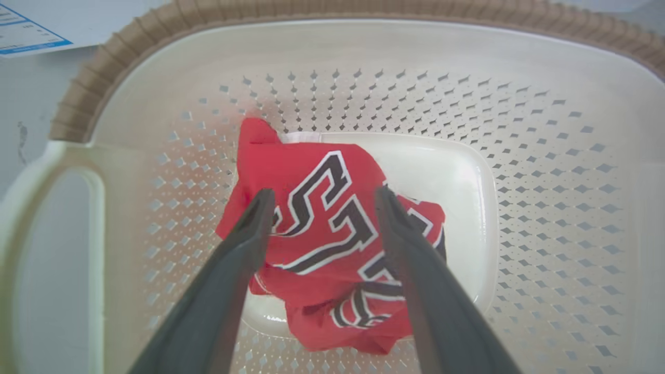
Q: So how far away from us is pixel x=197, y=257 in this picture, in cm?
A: 18 centimeters.
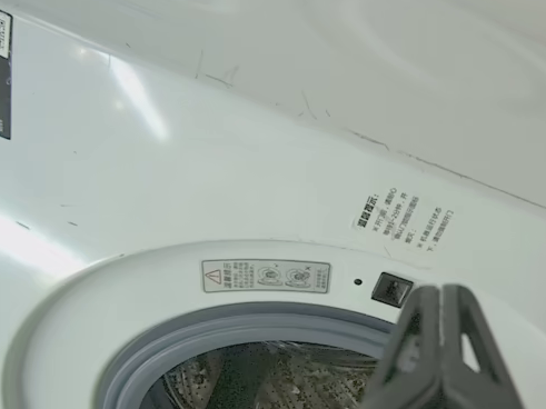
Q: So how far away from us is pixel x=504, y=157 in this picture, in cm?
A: 32 centimeters.
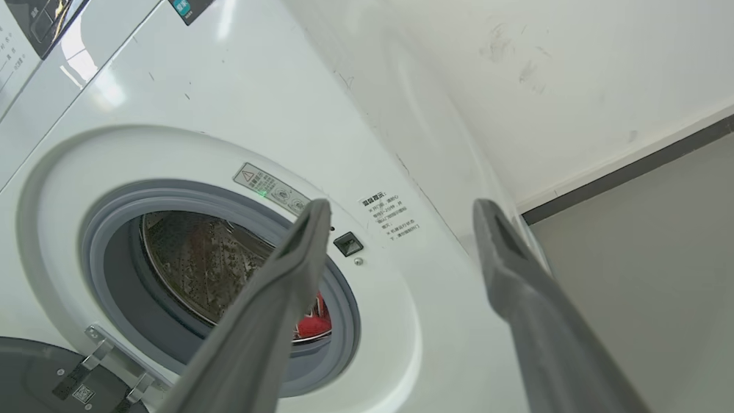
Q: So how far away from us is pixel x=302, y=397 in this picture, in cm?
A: 52 centimeters.
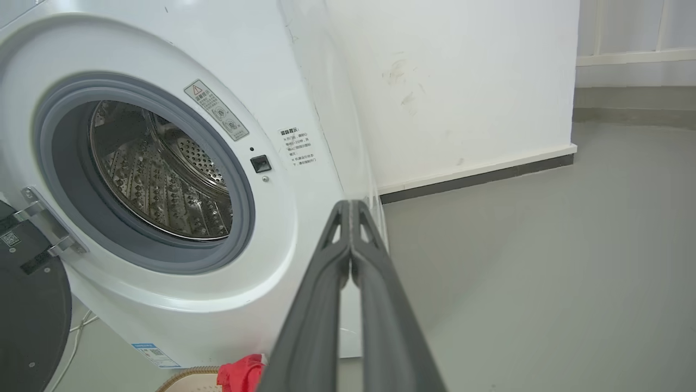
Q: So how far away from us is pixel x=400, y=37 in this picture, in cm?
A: 78 centimeters.
